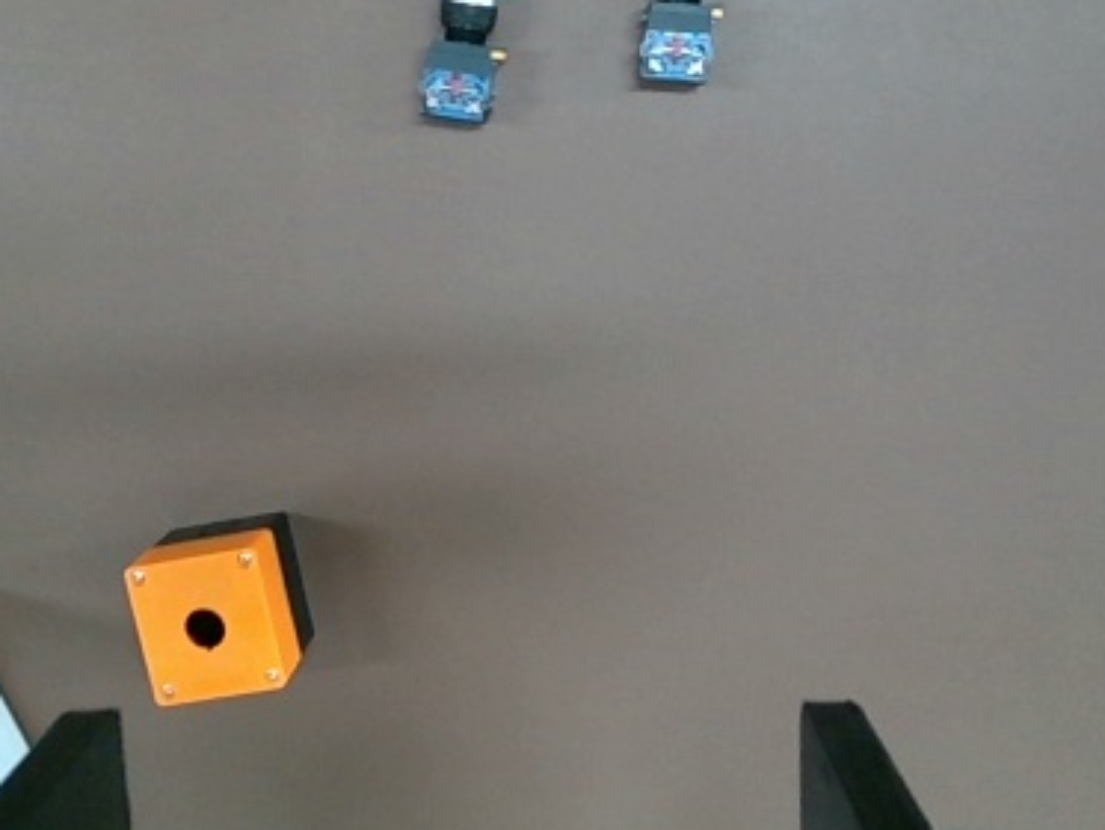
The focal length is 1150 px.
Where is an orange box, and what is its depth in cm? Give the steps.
Pixel: (220, 612)
Endpoints: (136, 630), (304, 592)
Span in the image = sqrt((304 - 136)^2 + (630 - 592)^2) = 172 px
Physical span: about 8.9 cm
Depth = focal length * physical span / span in the image = 1150 * 8.9 / 172 = 59.5 cm
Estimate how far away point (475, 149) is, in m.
0.618
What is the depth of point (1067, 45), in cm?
59.4
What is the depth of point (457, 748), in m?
0.666
